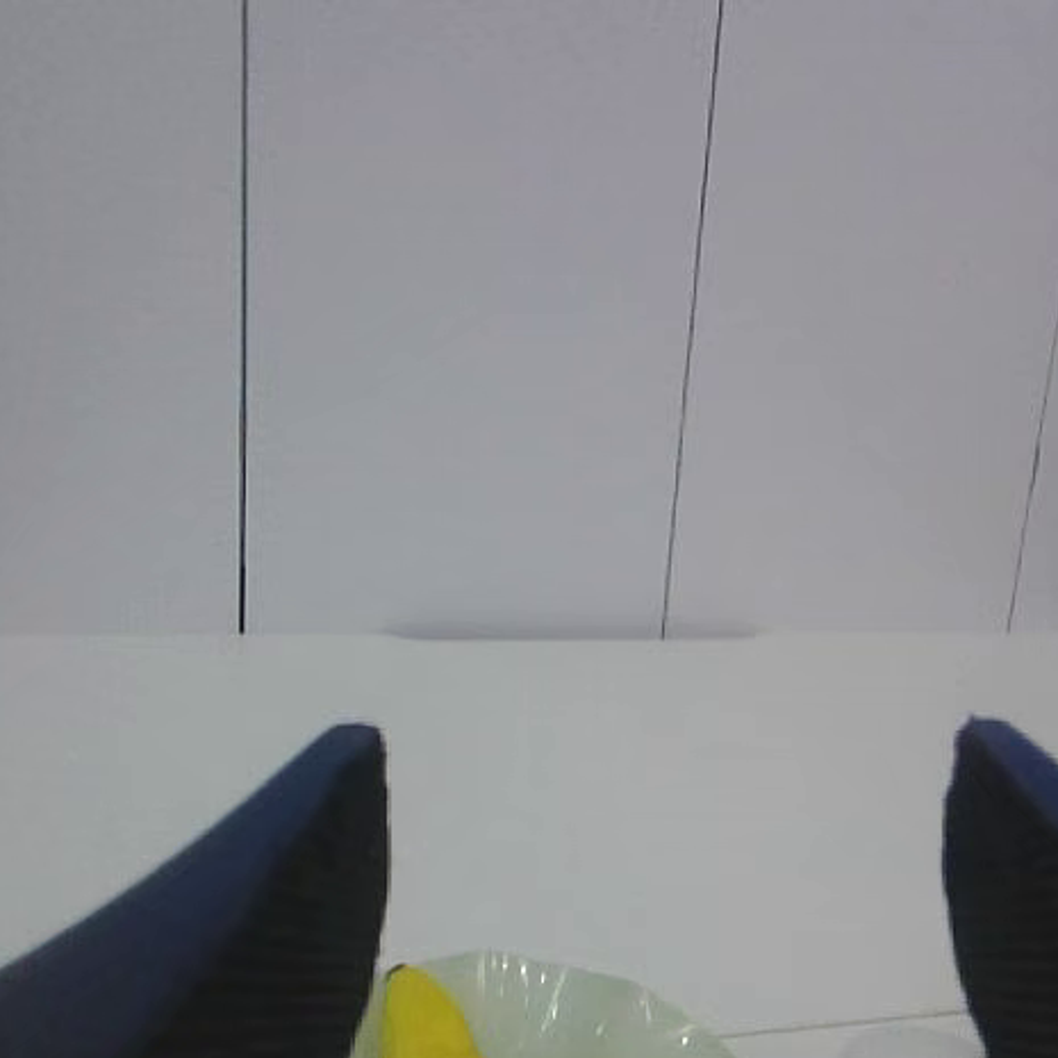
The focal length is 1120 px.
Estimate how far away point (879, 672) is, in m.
1.068
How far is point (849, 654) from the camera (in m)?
1.115
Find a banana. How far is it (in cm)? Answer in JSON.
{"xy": [431, 1036], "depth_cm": 44.2}
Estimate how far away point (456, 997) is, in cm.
47.8
